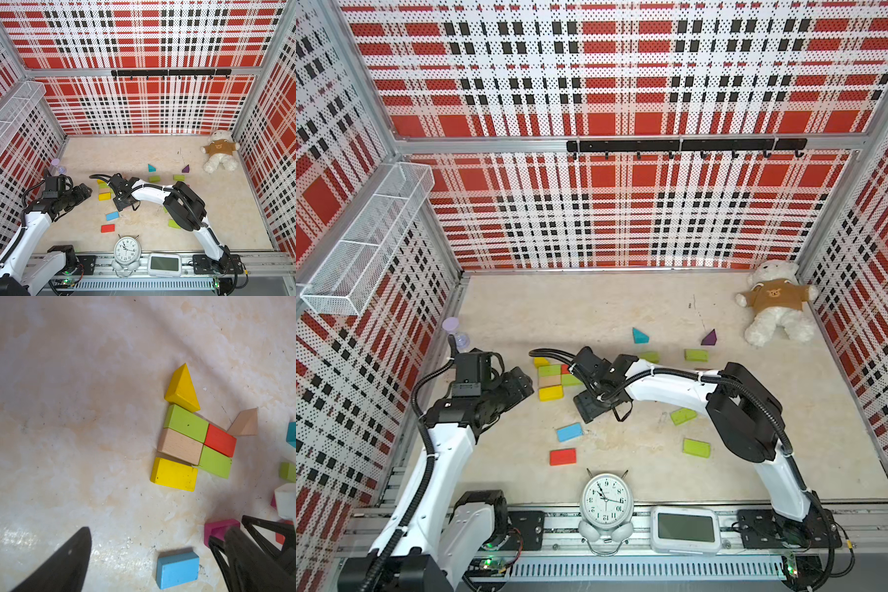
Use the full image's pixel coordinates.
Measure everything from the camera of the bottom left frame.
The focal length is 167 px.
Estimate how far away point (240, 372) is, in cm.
28.9
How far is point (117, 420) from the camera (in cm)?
19.5
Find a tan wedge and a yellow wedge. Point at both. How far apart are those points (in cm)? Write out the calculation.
Tan wedge: at (245, 423), depth ≈ 25.3 cm
Yellow wedge: at (183, 388), depth ≈ 20.1 cm
Gap across the image ≈ 10.8 cm
Depth gap = 25.3 − 20.1 = 5.2 cm
Total distance = √(gap across the image² + depth gap²) = √(10.8² + 5.2²) = 12.0 cm
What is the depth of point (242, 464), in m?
0.29
